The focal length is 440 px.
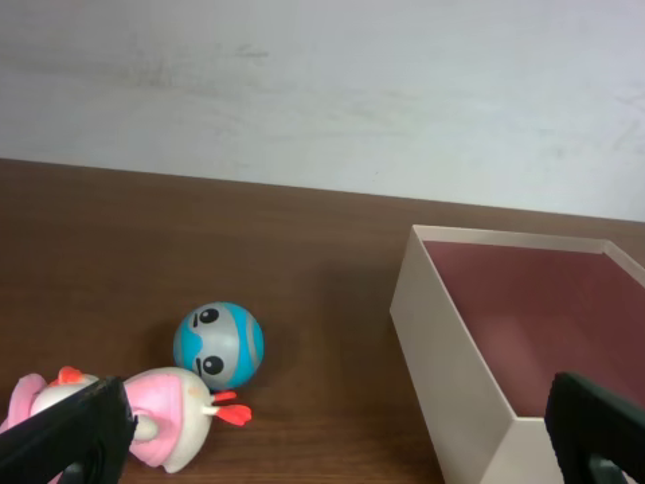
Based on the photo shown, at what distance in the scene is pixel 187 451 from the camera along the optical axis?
0.242m

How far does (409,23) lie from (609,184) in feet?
1.344

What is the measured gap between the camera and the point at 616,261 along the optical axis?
0.374 metres

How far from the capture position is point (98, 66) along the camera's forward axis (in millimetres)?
537

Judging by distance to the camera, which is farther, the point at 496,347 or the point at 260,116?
the point at 260,116

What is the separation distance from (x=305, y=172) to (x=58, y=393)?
1.468ft

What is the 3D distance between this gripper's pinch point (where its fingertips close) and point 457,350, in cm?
19.9

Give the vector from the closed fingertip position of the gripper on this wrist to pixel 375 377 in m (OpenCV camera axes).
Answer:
(0.037, 0.070, 0.239)

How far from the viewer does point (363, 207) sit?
59.9 cm

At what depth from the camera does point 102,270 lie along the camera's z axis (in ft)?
1.332

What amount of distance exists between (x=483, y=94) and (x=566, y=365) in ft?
1.220

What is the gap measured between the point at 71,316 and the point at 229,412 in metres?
0.182

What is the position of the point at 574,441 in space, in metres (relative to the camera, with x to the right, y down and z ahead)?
(0.050, 0.039, 0.083)

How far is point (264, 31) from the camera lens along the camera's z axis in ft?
1.729

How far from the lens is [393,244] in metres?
0.522

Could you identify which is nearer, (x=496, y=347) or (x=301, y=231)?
(x=496, y=347)

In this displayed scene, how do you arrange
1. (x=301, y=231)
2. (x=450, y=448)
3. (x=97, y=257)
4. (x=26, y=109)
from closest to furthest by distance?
(x=450, y=448), (x=97, y=257), (x=301, y=231), (x=26, y=109)

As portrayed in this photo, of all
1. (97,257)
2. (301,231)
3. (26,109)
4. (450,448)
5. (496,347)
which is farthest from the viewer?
(26,109)

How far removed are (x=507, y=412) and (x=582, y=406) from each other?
149mm

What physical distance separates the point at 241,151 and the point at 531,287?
402 mm

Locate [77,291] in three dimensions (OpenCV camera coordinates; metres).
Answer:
(-0.207, 0.042, 0.378)

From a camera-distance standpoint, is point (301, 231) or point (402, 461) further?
point (301, 231)

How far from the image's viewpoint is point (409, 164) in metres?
0.624

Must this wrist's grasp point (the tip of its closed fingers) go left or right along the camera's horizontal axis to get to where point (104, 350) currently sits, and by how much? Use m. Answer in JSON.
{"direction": "left", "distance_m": 0.163}

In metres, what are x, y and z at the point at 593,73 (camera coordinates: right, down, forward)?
(0.371, -0.231, 0.575)

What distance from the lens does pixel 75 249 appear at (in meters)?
0.429

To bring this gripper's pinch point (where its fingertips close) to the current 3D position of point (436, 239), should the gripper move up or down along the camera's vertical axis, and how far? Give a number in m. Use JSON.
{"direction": "up", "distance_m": 0.036}
